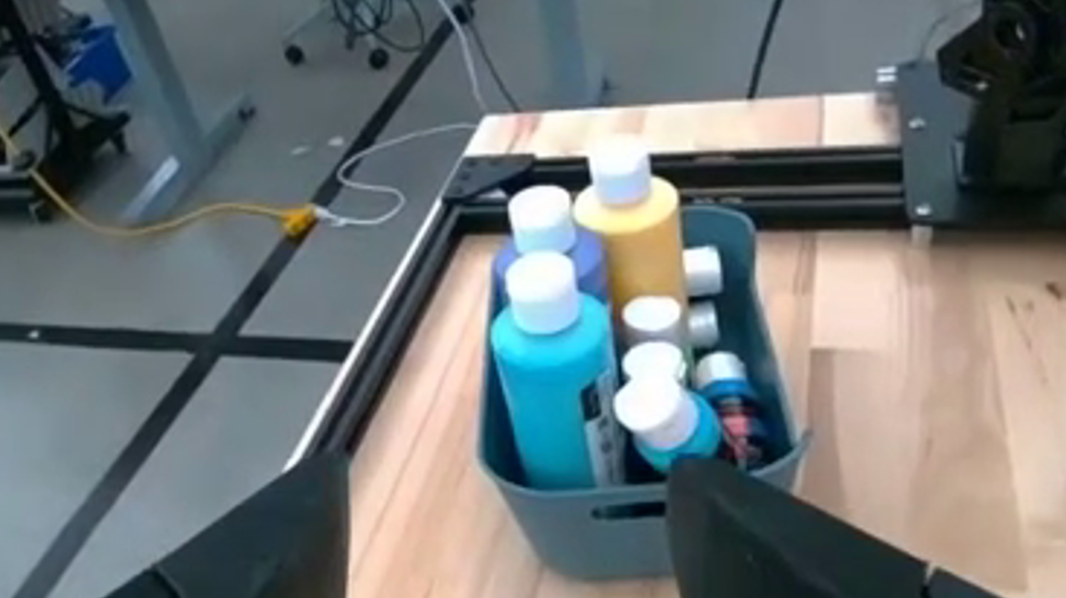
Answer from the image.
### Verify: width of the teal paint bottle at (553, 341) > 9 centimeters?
no

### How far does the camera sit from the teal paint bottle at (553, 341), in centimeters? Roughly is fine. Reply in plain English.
The range from the camera to the teal paint bottle at (553, 341) is 38 centimeters.

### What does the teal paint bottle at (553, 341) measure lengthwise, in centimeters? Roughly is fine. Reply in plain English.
Physically, the teal paint bottle at (553, 341) is about 10 centimeters in length.

